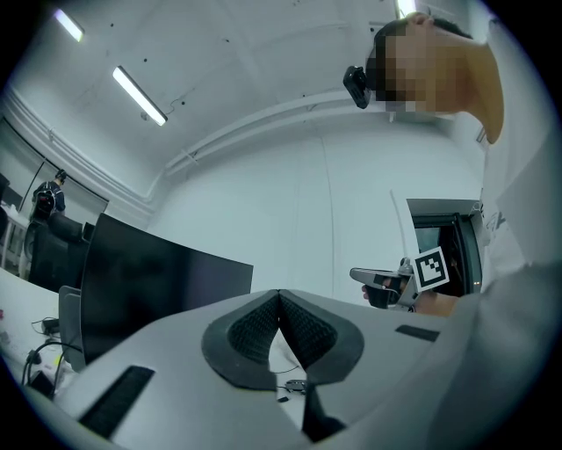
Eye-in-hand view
Next: depth of the point at <194, 183> minus depth of the point at <249, 223>. [feet] Answer in JSON. -> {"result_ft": 2.8}
So how far away from us is the point at <335, 274> in this picture, in feet? Answer in JSON. -> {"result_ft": 2.7}
depth from camera for the point at <196, 208>
[feet] Answer in JSON. -> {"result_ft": 5.8}
Estimate the distance from the camera to the point at <320, 206>. [feet] Answer in JSON. -> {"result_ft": 3.5}
camera to the point at <173, 193> distance pls
[feet] Answer in JSON. -> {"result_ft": 7.8}
what's the real distance the point at <194, 183> to the point at <196, 208>
[feet] Answer in JSON. -> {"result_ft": 2.4}
